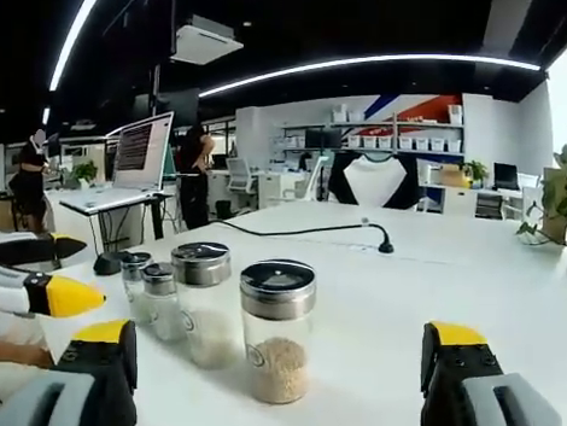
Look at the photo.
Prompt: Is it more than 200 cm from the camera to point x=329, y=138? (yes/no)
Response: Yes

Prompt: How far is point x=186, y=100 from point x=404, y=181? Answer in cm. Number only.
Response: 177

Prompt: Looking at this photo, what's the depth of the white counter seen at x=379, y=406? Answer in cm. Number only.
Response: 17

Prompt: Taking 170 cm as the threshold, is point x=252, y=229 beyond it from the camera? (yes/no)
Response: No

